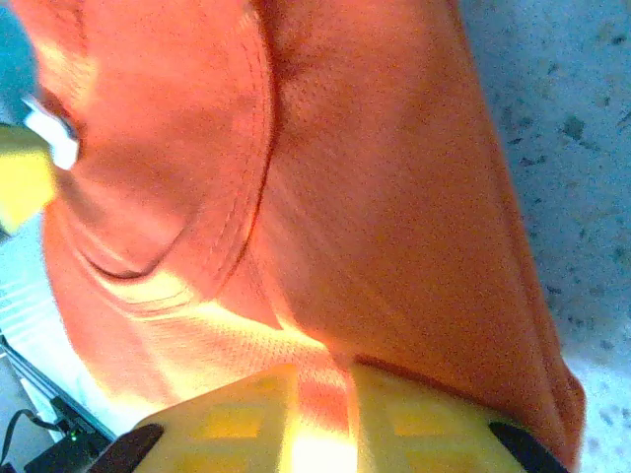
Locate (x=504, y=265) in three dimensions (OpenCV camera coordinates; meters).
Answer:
(0.038, 0.005, 0.078)

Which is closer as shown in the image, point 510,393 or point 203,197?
point 510,393

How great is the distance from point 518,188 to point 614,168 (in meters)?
0.016

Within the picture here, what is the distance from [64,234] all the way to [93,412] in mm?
354

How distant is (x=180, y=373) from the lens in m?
0.154

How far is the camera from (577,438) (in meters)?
0.082

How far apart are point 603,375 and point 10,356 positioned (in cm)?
80.2

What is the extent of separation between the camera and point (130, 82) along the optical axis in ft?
0.401

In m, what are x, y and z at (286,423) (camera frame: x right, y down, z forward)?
(-0.005, 0.032, 0.067)

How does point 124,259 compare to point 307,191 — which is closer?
point 307,191

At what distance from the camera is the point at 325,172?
9.2cm

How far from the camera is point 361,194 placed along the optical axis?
8.9 cm

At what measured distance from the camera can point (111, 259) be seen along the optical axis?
15.0cm

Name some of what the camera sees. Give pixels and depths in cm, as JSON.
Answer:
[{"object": "fabric", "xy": [394, 197], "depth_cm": 8.5}]

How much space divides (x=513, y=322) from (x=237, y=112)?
82 millimetres

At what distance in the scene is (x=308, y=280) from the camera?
10.2 cm

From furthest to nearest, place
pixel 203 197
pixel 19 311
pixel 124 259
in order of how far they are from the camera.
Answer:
pixel 19 311 > pixel 124 259 > pixel 203 197

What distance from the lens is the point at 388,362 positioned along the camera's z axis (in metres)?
0.095
